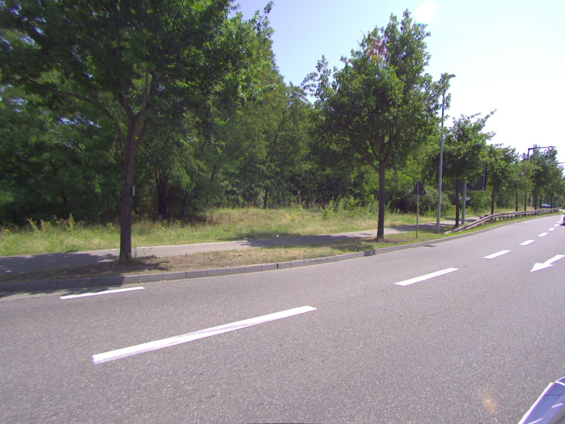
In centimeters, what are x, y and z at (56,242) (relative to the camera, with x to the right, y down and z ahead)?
(-718, 94, 1122)

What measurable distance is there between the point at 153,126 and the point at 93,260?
3769mm

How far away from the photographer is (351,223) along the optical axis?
73.3 feet

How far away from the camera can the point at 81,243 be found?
11262mm

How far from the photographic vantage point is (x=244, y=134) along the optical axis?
20.7 metres

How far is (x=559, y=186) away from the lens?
5709 centimetres

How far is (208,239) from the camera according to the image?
44.8 feet

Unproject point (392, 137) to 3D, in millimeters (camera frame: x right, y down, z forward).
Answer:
(4808, -3091, 15187)

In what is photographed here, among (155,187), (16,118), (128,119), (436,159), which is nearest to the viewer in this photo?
(128,119)

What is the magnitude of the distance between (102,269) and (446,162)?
20.1 metres

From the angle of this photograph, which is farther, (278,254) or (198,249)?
(198,249)

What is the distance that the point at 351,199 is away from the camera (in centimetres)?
2807

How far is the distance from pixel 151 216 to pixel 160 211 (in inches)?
45.8

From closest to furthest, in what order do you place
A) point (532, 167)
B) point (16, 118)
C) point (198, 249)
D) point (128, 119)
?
point (128, 119) → point (198, 249) → point (16, 118) → point (532, 167)

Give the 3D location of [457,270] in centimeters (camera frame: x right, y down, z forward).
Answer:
(447, 145, 892)

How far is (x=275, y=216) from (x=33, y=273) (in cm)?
1636

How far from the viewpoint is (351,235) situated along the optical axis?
17013mm

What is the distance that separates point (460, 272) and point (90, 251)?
408 inches

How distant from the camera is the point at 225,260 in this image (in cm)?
946

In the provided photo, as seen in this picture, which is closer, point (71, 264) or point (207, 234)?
point (71, 264)

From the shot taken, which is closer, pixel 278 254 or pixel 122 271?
pixel 122 271

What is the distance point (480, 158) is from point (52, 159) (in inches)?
881

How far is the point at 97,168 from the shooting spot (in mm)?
16496
